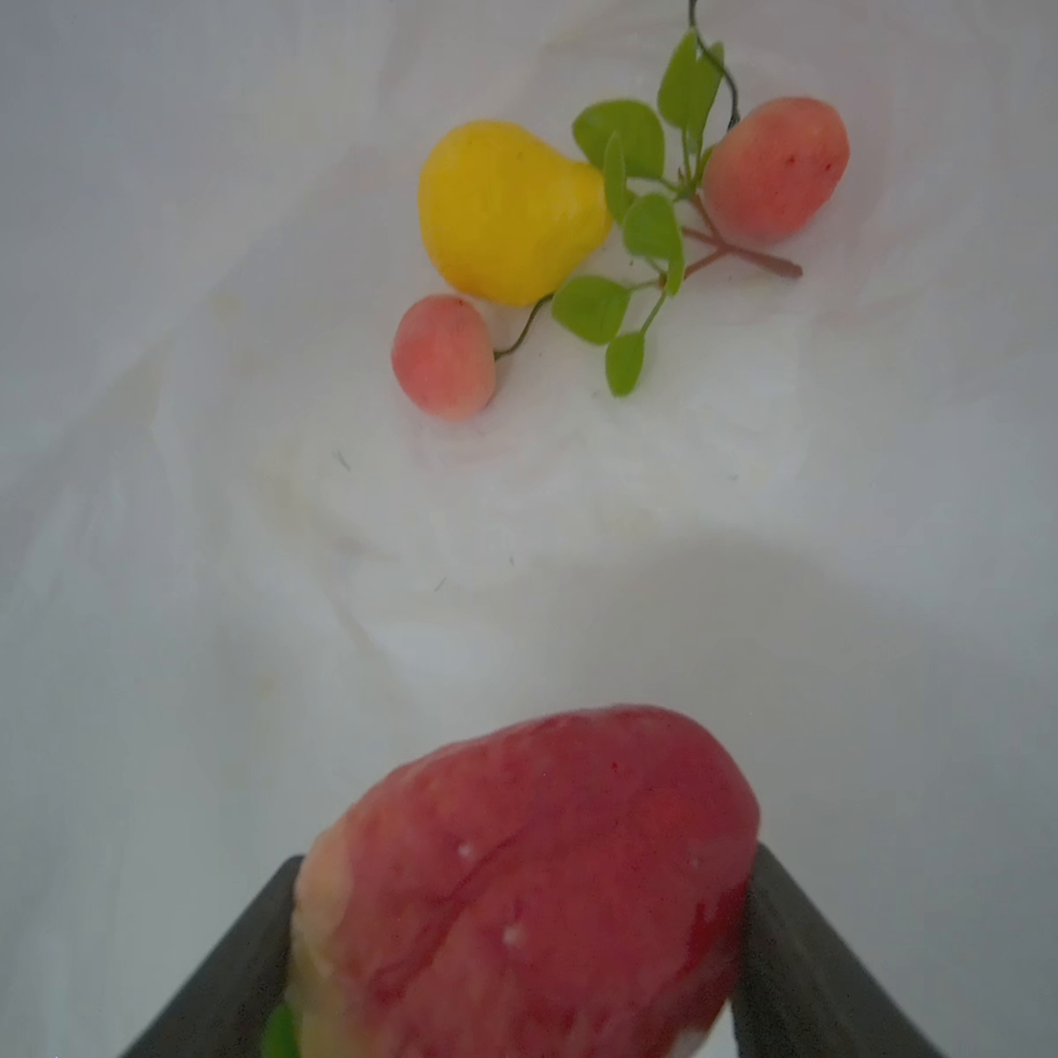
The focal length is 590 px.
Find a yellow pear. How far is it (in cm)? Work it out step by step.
Location: (517, 218)
Edges: (421, 172), (584, 259)
Apparent size = √((584 - 421)² + (259 - 172)²) = 185 px
True size ≈ 6.0 cm
Depth = focal length · true size / apparent size = 590 · 6.0 / 185 = 19.1 cm
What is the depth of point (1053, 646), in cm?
15.1
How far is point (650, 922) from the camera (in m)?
0.07
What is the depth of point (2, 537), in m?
0.29
